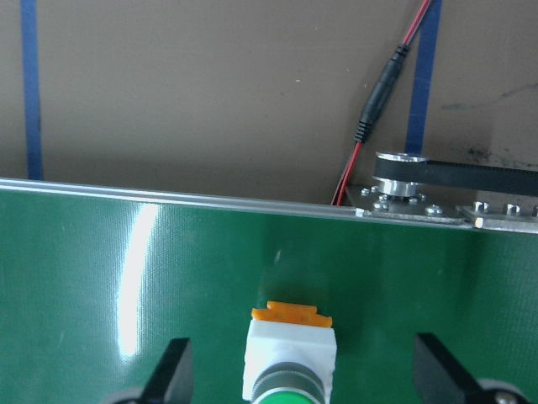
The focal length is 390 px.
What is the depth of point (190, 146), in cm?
24.8
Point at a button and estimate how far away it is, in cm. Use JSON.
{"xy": [290, 357], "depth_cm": 17.4}
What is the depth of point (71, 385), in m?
0.211
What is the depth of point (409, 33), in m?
0.223
